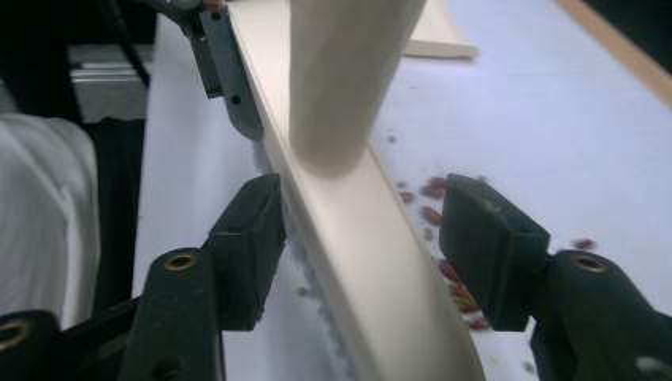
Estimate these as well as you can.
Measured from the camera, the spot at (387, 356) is 7.7 centimetres away.
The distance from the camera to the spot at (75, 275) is 21.4 centimetres.
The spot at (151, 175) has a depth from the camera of 22.6 centimetres.
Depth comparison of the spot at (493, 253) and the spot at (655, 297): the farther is the spot at (655, 297).
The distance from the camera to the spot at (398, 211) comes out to 9.5 centimetres.
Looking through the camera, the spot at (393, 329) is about 8.0 centimetres away.
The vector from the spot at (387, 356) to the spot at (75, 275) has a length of 22.2 centimetres.
